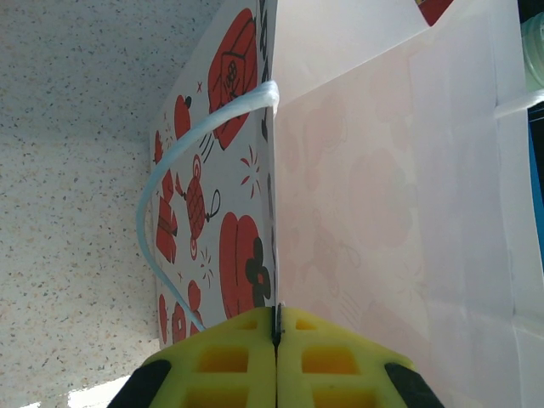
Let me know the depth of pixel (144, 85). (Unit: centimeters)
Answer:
33.5 centimeters
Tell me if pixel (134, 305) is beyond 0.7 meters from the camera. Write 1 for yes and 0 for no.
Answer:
0
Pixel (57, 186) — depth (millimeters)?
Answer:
289 millimeters
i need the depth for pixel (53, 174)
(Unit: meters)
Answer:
0.289 meters
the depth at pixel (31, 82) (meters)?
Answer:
0.289 meters
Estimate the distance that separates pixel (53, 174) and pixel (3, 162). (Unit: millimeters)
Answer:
36 millimeters
